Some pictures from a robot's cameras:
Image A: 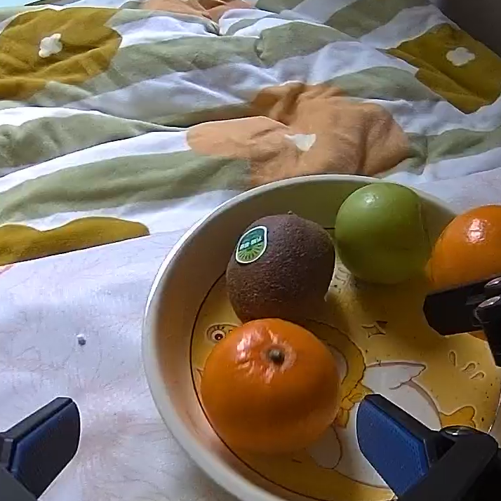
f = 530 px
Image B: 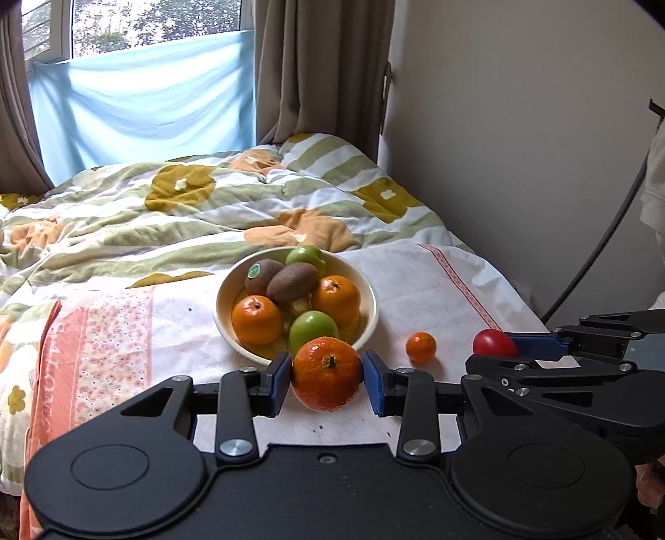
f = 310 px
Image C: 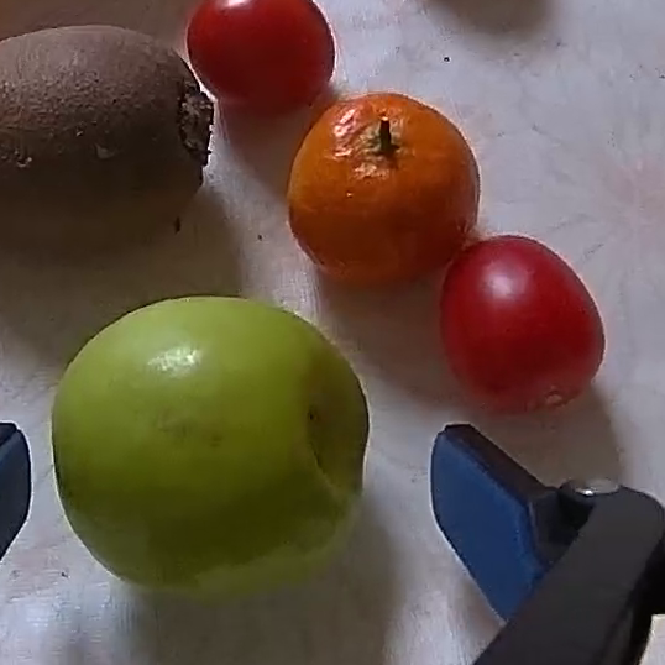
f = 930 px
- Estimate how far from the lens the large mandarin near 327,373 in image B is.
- Its depth is about 5.2in.
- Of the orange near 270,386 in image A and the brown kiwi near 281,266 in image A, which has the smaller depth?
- It looks like the orange is nearer.
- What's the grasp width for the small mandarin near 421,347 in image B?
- The small mandarin near 421,347 in image B: about 1.5in.
